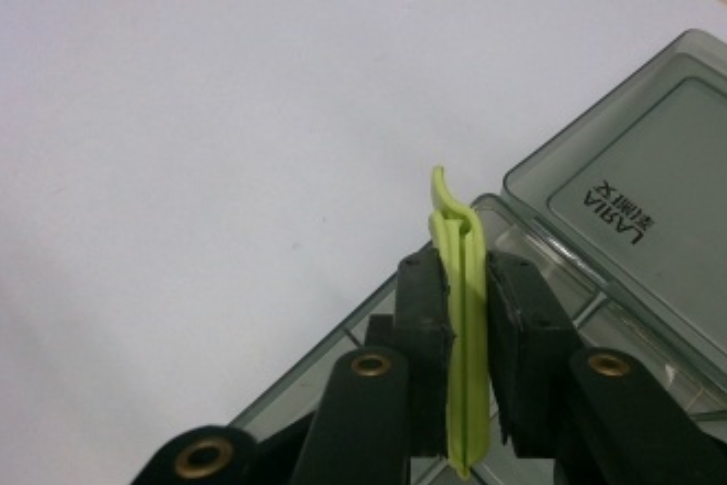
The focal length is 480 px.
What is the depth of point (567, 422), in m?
0.074
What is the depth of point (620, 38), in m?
0.229
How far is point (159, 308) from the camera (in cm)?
19.5
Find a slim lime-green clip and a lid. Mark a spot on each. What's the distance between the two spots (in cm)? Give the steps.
Slim lime-green clip: at (457, 235), depth ≈ 9.1 cm
Lid: at (706, 189), depth ≈ 18.9 cm
Gap in the image plane ≈ 10.9 cm
Depth gap = 18.9 − 9.1 = 9.8 cm
Total distance = √(gap in the image plane² + depth gap²) = √(10.9² + 9.8²) = 14.7 cm
